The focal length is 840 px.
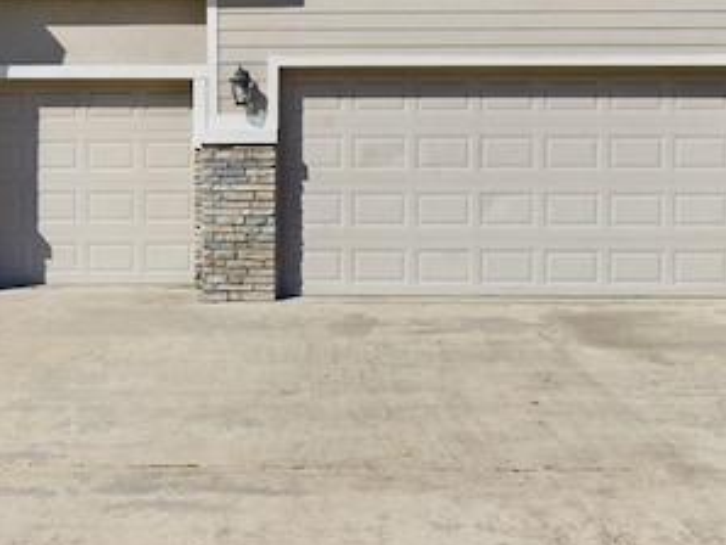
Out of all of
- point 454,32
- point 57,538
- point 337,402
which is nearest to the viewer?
point 57,538

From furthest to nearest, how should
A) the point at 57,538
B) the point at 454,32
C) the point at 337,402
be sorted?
the point at 454,32 > the point at 337,402 > the point at 57,538

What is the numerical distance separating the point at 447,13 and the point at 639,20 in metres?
2.03

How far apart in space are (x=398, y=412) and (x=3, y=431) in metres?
2.35

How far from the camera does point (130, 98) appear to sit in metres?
9.68

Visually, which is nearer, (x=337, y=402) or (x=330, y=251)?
(x=337, y=402)

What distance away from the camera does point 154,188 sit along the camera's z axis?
387 inches

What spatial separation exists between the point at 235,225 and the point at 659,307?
4412 millimetres

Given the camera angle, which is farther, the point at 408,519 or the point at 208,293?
the point at 208,293

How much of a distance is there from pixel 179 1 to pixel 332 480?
6.91 m

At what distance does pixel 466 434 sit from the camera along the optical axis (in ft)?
16.7

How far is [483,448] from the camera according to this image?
4867 millimetres

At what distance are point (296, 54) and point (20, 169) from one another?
367 centimetres

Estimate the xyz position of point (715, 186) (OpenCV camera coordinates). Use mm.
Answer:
(3765, -963, 9308)

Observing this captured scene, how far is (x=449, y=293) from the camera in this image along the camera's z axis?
30.4ft

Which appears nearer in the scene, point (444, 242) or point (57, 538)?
point (57, 538)

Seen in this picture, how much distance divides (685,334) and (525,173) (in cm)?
240

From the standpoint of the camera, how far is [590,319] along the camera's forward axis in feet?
27.3

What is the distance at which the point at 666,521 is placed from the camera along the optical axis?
159 inches

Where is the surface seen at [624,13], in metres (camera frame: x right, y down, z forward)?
(2.77, -2.75, 8.83)

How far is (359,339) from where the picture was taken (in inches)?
291

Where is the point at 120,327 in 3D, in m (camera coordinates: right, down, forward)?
(-2.22, 0.49, 7.71)

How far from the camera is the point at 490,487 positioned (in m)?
4.35
